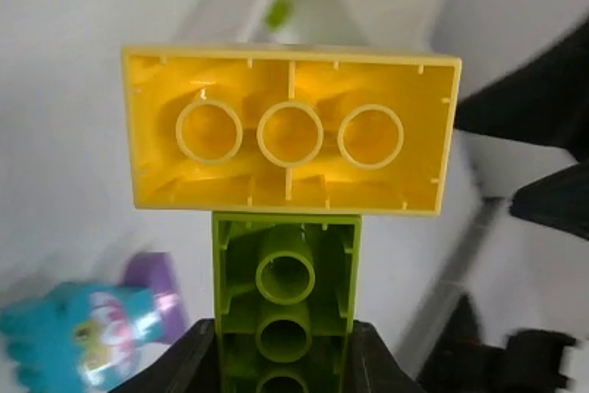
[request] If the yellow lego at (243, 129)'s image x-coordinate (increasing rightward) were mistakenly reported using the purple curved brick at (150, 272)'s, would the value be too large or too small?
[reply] too small
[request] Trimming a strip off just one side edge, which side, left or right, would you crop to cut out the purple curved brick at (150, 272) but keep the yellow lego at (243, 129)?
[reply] left
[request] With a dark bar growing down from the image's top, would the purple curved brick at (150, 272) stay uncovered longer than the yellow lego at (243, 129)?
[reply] yes
